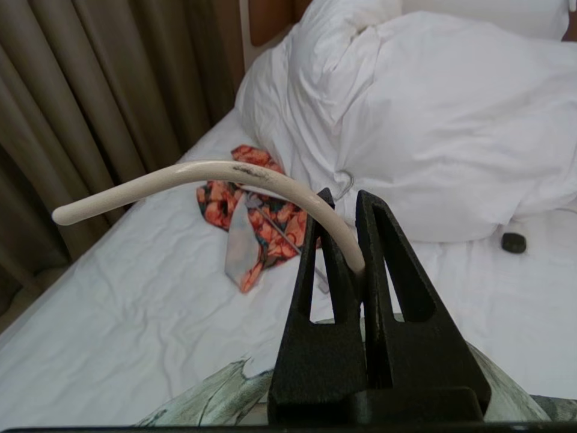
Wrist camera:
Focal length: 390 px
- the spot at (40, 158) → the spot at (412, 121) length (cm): 133.6
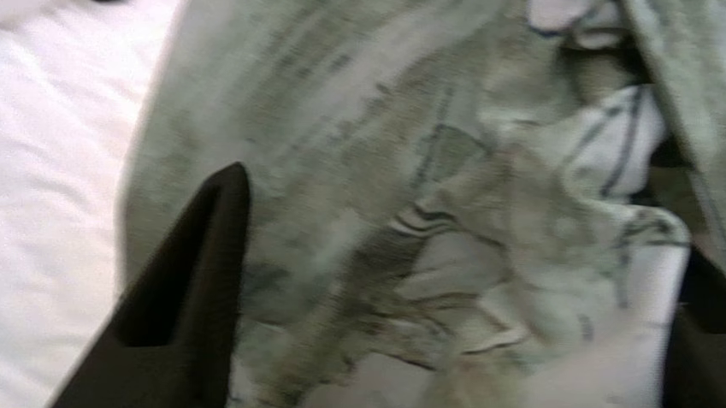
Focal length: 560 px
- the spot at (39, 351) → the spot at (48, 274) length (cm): 8.4
